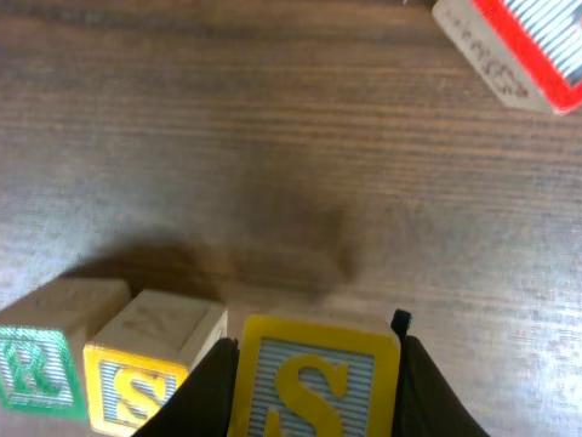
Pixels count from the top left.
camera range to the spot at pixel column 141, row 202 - 12.2 cm
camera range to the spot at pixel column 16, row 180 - 12.8 cm
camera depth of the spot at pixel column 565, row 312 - 10.9 cm
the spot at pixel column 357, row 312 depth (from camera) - 12.0 cm
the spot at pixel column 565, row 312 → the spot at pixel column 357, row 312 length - 5.8 cm
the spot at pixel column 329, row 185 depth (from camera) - 11.0 cm
